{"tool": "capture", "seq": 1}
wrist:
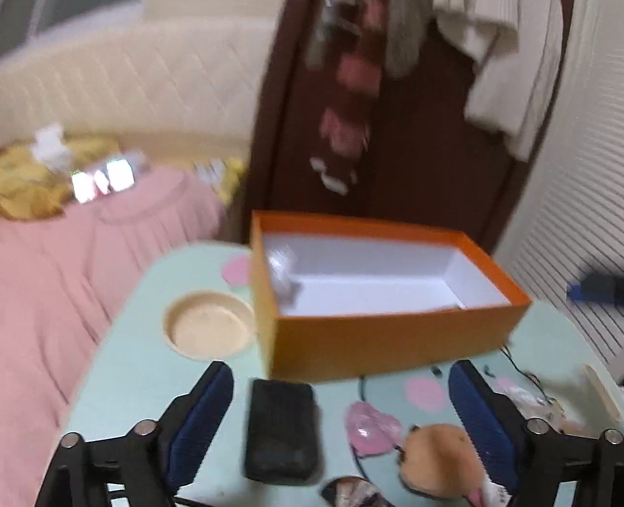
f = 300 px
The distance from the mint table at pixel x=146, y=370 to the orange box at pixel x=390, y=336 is 0.173 m.
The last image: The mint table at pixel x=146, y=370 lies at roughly 0.177 m from the camera.
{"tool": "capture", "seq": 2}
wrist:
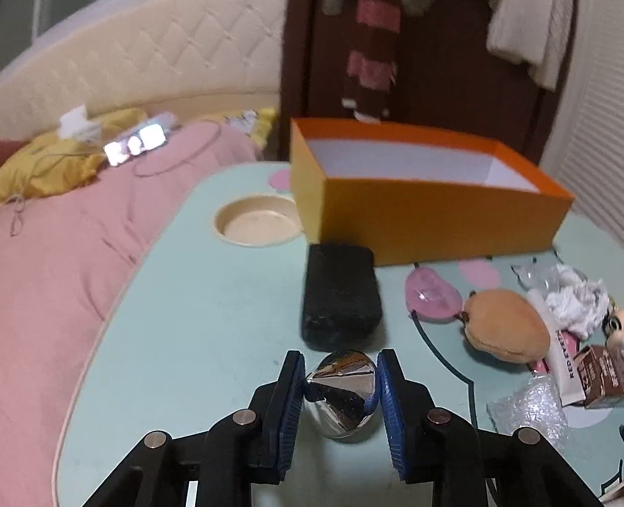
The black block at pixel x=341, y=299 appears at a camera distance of 0.139 m.
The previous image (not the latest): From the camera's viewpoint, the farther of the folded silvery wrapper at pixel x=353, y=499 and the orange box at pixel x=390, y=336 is the orange box.
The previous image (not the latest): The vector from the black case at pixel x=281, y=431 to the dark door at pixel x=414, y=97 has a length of 0.775 m.
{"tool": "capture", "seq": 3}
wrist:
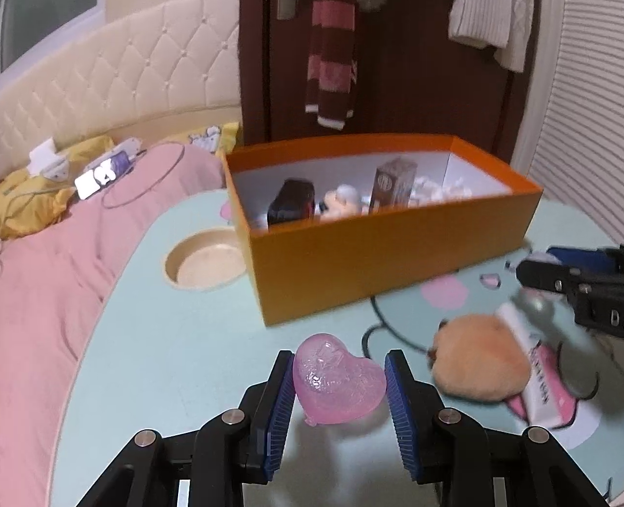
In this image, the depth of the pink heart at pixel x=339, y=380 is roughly 0.105 m.
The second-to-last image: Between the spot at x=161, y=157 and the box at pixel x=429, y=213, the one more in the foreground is the box at pixel x=429, y=213.
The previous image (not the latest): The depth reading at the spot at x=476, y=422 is 0.113 m.
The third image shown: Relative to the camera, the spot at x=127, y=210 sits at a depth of 0.481 m.
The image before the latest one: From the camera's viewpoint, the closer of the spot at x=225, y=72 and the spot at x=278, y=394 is the spot at x=278, y=394.
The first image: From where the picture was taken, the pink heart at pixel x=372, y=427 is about 0.160 m away.
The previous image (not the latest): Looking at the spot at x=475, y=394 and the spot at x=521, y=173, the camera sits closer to the spot at x=475, y=394.
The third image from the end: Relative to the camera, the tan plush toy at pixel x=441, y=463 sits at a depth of 0.124 m.
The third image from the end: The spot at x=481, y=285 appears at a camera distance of 0.286 m.
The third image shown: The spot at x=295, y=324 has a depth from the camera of 0.177 m.
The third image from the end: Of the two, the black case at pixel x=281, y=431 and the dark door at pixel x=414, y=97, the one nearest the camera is the black case.
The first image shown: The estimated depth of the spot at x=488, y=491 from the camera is 0.120 m.
